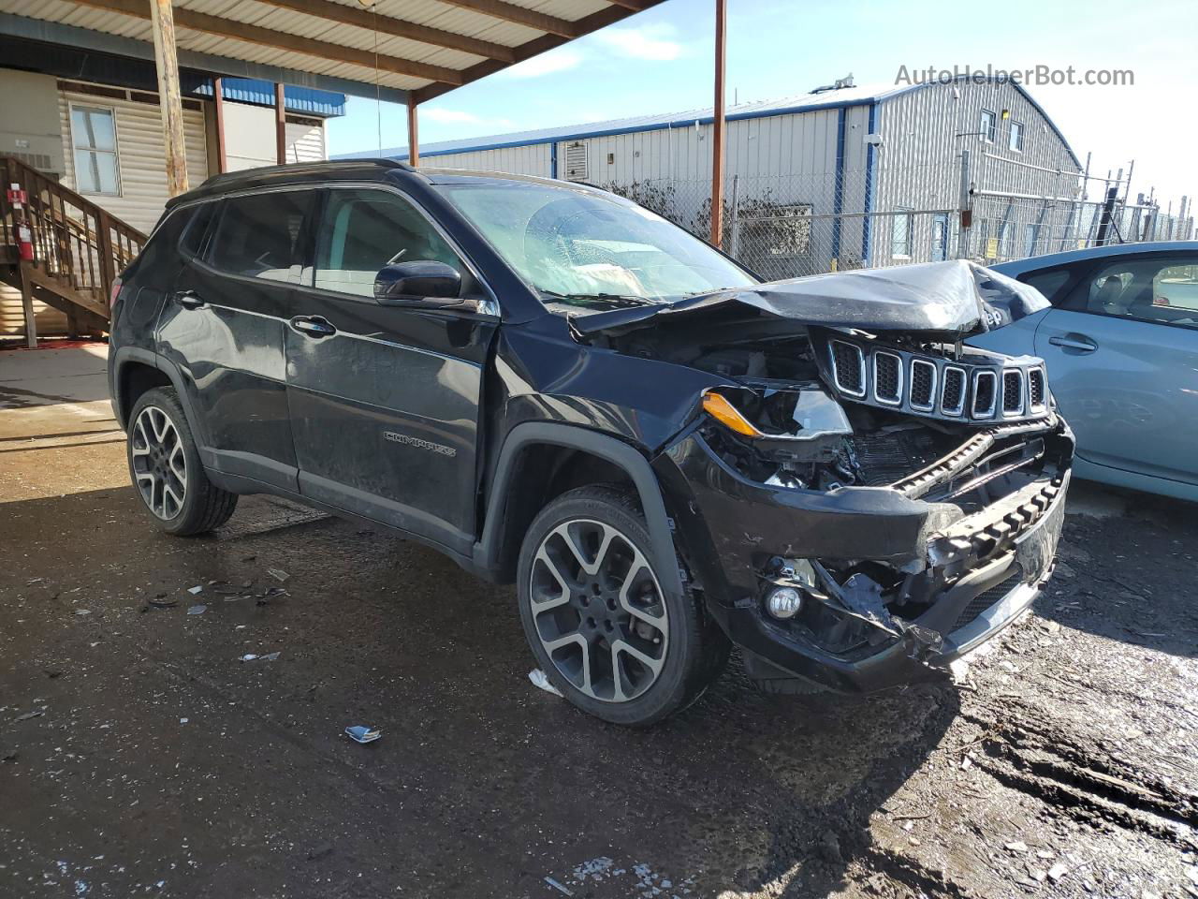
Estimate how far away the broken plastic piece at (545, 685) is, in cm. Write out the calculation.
Opposite edges: (535, 668), (559, 697)
Actual span ≈ 13.8 cm
Apparent span = √((559 - 535)² + (697 - 668)²) = 38 px
Focal length ≈ 910 px
Distance from the camera = focal length × actual span / apparent span = 910 × 13.8 / 38 = 330.5 cm
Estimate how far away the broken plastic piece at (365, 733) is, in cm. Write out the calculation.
Opposite edges: (344, 731), (379, 738)
Actual span ≈ 11.8 cm
Apparent span = √((379 - 344)² + (738 - 731)²) = 36 px
Distance from the camera = focal length × actual span / apparent span = 910 × 11.8 / 36 = 298.3 cm
